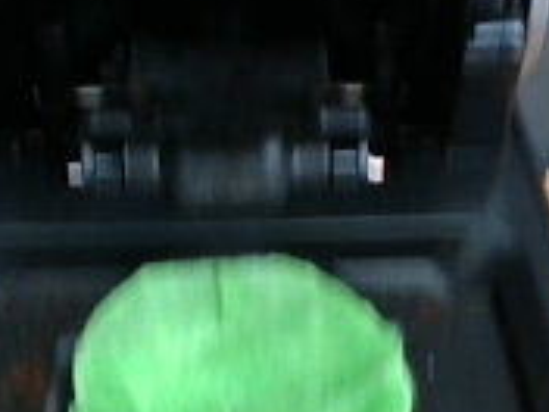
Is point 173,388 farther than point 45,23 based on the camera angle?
No

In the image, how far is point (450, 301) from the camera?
0.558 ft

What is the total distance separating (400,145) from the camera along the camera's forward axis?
0.601 feet

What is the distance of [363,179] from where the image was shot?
0.575 ft

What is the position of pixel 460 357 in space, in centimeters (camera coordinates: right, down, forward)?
(3.2, 2.6, 16.2)

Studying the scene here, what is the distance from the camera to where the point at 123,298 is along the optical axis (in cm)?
15.5

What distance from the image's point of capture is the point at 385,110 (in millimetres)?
189

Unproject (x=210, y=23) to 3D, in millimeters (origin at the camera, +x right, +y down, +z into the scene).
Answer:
(-10, -29, 157)

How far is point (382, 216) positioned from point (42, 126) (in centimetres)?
6.6

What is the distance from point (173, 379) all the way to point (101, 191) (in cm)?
4.0

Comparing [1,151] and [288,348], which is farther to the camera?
[1,151]

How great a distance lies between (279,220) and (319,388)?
33 millimetres

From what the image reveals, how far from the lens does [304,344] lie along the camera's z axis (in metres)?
0.154

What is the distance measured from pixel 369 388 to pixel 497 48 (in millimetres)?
63

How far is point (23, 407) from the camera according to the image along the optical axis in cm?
15.0

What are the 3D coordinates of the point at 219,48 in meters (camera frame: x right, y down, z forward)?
(-0.009, -0.026, 0.158)

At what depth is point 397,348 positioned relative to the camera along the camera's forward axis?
0.151 metres

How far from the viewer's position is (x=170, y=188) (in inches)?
6.69

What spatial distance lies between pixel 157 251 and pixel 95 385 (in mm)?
30

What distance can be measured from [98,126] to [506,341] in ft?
0.267

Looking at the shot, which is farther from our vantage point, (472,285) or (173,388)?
(472,285)
